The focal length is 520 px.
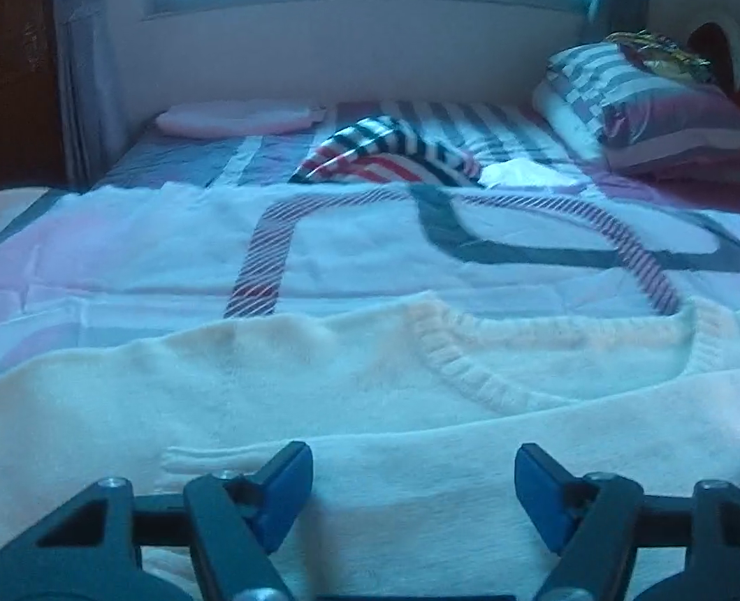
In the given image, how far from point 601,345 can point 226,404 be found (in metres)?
0.173

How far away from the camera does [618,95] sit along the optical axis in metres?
1.202

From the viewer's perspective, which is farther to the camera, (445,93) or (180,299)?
(445,93)

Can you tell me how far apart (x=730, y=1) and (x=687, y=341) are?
1.910 metres

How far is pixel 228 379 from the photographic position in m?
0.212

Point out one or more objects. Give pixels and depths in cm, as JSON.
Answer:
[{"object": "small white cloth", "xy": [526, 174], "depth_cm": 104.3}, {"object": "crumpled striped garment", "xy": [386, 156], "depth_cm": 80.3}, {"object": "cream sweater", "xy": [358, 373], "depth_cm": 21.7}]

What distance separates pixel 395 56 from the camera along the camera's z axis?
1686 mm

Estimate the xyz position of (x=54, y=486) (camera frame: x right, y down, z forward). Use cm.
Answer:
(-11.8, 6.6, 15.7)

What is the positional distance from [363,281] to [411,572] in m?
0.171

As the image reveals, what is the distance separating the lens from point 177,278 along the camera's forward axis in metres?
0.285

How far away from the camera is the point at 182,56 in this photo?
162.2 centimetres

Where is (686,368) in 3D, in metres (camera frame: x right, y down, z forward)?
(0.152, 0.032, 0.217)

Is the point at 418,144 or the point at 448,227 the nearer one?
the point at 448,227

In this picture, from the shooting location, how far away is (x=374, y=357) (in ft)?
0.737

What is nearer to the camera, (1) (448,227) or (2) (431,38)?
(1) (448,227)

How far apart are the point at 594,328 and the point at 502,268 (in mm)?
70

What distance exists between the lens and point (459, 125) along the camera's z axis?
1.499 meters

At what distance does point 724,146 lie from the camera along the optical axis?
3.571 ft
